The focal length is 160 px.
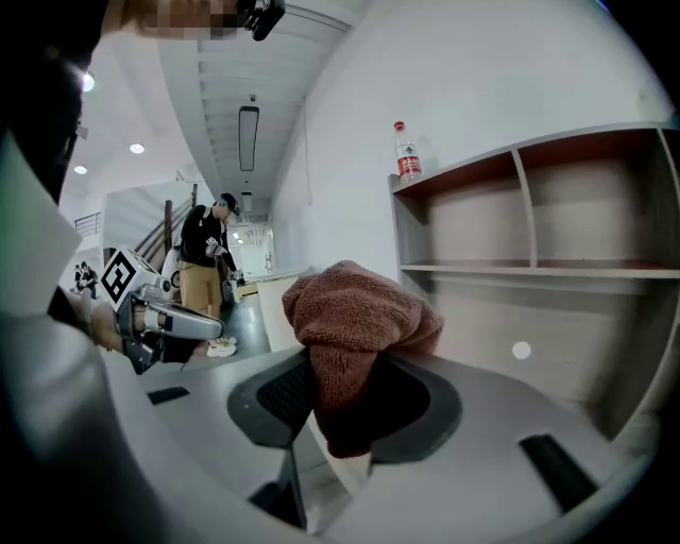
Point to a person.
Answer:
(208, 266)

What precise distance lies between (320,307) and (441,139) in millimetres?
594

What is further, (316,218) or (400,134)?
(316,218)

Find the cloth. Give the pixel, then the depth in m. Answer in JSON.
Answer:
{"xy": [356, 319], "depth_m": 0.086}

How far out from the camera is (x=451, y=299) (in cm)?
43.4

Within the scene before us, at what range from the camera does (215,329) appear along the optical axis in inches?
6.89

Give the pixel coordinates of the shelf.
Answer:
[531,245]

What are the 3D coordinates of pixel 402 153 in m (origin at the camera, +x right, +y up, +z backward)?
(0.179, 0.340, -0.395)

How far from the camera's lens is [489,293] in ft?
1.094

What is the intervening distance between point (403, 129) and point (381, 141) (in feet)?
0.678

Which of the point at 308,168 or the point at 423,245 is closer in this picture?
the point at 423,245

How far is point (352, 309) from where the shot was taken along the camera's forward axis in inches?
3.46

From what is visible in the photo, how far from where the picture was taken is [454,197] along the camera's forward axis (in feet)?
1.262

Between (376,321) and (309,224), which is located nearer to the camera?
(376,321)

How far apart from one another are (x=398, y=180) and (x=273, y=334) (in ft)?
3.773

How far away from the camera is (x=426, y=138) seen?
1.319 feet

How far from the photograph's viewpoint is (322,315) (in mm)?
94

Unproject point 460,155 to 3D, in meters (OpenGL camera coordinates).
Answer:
(0.336, 0.320, -0.332)

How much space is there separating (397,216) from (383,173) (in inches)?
12.27

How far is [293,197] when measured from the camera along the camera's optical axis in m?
1.772
